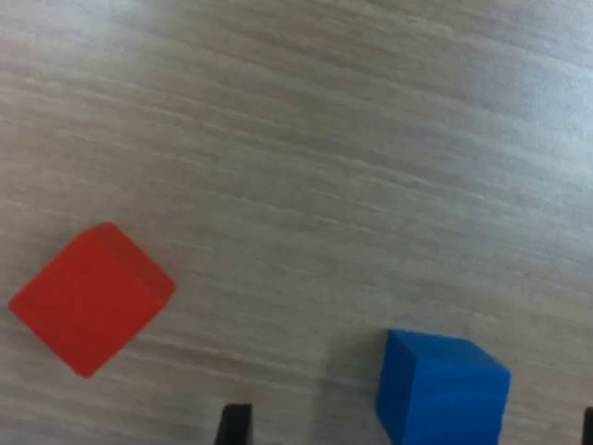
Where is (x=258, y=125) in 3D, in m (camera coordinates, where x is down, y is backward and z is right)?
(-0.027, -0.156, -0.010)

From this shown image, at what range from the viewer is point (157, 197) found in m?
0.155

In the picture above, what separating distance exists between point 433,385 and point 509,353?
0.132 feet

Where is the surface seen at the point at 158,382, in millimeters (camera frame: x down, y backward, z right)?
(45, -161, -39)

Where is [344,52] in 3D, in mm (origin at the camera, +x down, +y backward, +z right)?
(-47, -156, 13)

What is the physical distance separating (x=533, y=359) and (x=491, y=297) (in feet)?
0.077

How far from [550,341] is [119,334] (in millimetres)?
124

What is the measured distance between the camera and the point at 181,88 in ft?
0.502

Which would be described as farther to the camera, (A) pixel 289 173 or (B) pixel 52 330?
(A) pixel 289 173

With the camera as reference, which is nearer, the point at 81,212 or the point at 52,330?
the point at 52,330

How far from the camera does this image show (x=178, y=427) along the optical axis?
0.163 metres

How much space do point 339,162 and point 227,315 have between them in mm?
54

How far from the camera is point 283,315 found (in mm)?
162

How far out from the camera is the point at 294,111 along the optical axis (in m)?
0.156

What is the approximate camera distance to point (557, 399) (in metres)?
0.173

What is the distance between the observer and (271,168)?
0.517 ft

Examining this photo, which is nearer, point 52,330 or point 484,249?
point 52,330

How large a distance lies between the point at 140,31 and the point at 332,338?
99mm

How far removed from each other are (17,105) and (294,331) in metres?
0.096

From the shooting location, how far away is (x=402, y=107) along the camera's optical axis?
0.159 meters

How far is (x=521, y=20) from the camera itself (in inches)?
6.29
